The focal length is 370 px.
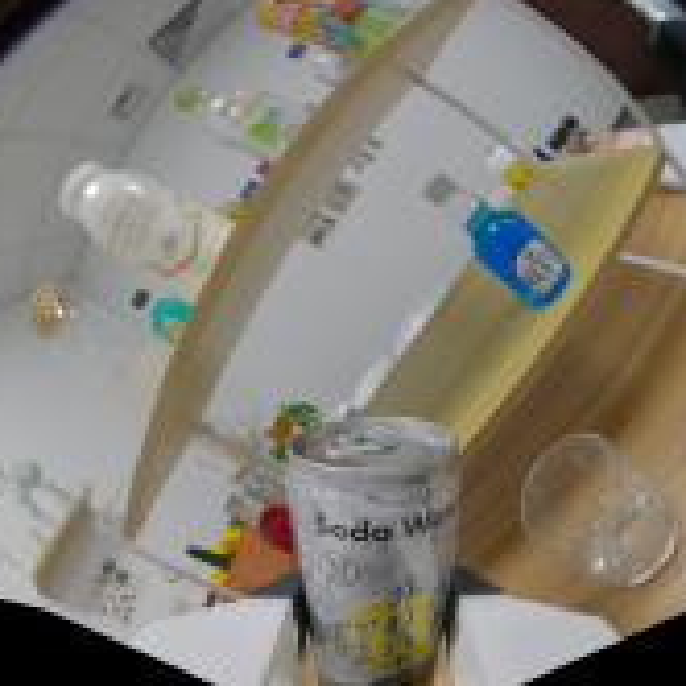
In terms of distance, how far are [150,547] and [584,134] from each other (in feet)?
5.177

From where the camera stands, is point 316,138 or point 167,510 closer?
point 316,138

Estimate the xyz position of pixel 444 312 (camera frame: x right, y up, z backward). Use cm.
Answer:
(9.9, 3.2, -34.7)

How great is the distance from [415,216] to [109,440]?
1838mm

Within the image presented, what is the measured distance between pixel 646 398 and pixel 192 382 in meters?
0.364

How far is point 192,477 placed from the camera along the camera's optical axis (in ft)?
4.200

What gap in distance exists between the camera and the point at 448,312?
0.340m

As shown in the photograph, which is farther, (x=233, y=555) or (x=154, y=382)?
(x=233, y=555)

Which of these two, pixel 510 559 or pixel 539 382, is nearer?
pixel 510 559

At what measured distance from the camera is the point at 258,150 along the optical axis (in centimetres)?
17.6

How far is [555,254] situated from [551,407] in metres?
0.228

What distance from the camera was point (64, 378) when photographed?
1239 millimetres

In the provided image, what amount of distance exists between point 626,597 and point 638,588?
0.039 ft

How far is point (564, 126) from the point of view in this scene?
514 mm

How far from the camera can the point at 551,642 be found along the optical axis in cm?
4.8

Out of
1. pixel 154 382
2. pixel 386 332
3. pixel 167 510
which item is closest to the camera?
pixel 154 382

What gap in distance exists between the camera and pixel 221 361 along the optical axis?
0.314m

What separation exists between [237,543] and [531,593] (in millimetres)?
651

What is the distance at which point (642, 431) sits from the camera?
22.0cm

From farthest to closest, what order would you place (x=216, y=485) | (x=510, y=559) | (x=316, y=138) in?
(x=216, y=485), (x=510, y=559), (x=316, y=138)

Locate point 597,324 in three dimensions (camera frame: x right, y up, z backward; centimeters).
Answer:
(28.9, 3.1, -34.0)

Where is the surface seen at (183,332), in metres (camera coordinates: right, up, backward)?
(-0.082, 0.007, -0.174)

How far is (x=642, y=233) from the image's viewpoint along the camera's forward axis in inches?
12.56
